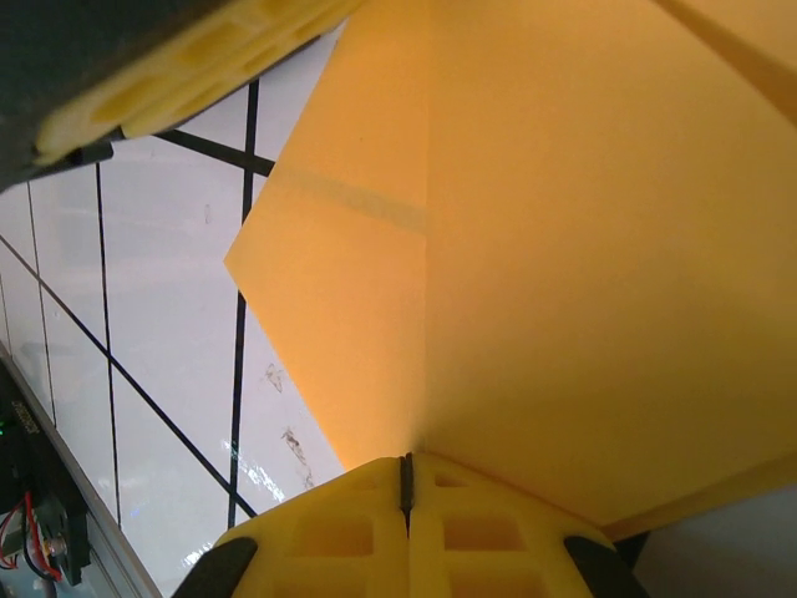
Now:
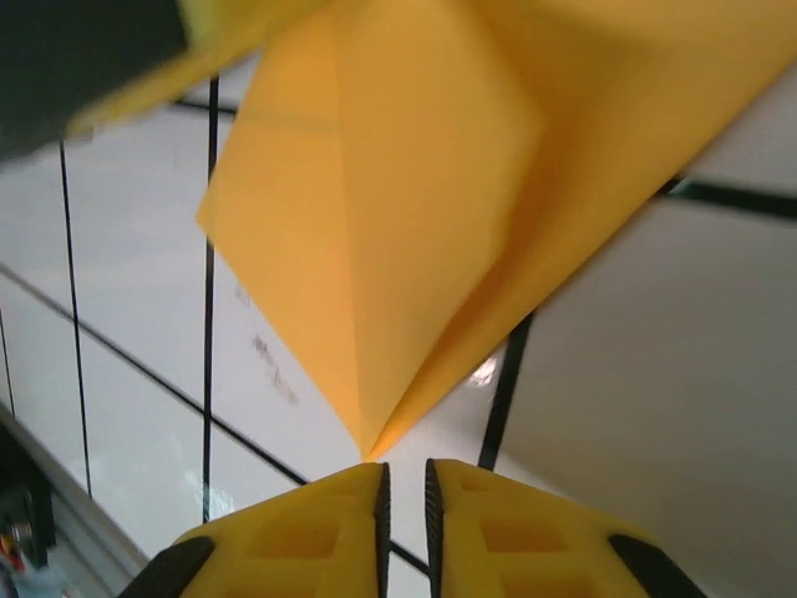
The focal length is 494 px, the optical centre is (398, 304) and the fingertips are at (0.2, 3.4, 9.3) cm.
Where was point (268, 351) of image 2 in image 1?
[300, 450]
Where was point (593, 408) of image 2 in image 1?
out of view
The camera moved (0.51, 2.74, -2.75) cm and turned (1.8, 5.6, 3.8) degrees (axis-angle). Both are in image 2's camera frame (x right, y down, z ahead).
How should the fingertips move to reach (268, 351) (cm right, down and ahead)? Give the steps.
Same point in image 1: (300, 450)
Lens distortion: small
Without the rotation = (300, 450) rotated by (-1.8, -5.6, -3.8) degrees = (258, 479)
Disparity in y = 479 - 351 = 128 px
Pixels from centre = 479 - 304 = 175 px
Depth = (focal length * move down - pixels from centre * move ahead) / disparity = (494 * 2.74 - 175 * (-2.75)) / 128 = (1353.56 - (-481.25)) / 128 = 1834.81 / 128 = 14.3 cm
Right of the camera = (x - centre x) * depth / focal length = (268 - 398) * 14.3 / 494 = -3.8 cm
Down from the camera = (y - centre y) * depth / focal length = (351 - 304) * 14.3 / 494 = 1.4 cm
Offset = (right, down, depth) - fingertips = (-3.8, 1.4, 14.3) - (0.2, 3.4, 9.3) = (-4.0, -2.0, 5.0) cm
Between the fingers? no
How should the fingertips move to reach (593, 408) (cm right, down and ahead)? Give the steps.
Same point in image 1: out of view, so can't triangulate
Depth ~ 9.1 cm
Right of the camera = (x - centre x) * depth / focal length = (593 - 398) * 9.1 / 494 = 3.6 cm
Down from the camera = (y - centre y) * depth / focal length = (408 - 304) * 9.1 / 494 = 1.9 cm
Offset = (right, down, depth) - fingertips = (3.6, 1.9, 9.1) - (0.2, 3.4, 9.3) = (3.4, -1.5, -0.2) cm
Between the fingers? maybe
